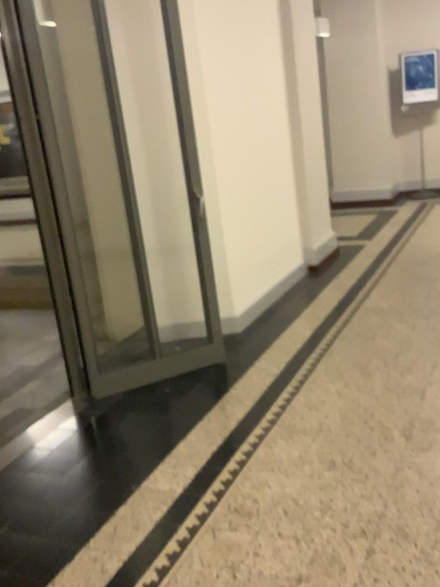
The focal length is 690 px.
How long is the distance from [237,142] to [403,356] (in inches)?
74.7

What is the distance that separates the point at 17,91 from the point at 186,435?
6.30 ft

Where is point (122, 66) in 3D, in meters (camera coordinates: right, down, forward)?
(-0.61, -1.41, 4.23)

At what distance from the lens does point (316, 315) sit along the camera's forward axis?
15.3ft

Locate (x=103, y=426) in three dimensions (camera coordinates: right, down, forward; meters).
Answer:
(-0.59, 0.67, 3.50)

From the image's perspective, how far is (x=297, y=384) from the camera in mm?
3679

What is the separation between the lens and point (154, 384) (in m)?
3.94

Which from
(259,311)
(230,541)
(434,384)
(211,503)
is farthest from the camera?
(259,311)

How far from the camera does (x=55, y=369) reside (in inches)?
177

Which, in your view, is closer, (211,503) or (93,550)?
(93,550)

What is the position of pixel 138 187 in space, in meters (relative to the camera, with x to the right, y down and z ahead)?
(-0.53, -0.70, 4.48)

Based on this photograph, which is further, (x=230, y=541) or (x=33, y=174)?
(x=33, y=174)

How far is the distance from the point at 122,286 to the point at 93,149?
0.92 meters

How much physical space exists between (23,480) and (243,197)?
2.59 meters

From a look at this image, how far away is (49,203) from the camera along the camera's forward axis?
3677 millimetres

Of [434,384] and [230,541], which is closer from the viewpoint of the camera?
[230,541]

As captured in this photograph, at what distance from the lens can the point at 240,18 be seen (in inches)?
188

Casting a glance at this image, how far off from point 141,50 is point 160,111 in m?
0.38

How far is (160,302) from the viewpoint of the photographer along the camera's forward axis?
4.49 m

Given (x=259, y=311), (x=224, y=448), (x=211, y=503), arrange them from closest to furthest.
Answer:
(x=211, y=503), (x=224, y=448), (x=259, y=311)

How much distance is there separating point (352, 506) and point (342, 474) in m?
0.22

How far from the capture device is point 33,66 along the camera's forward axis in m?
3.44

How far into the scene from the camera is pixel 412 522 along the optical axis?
2.44m
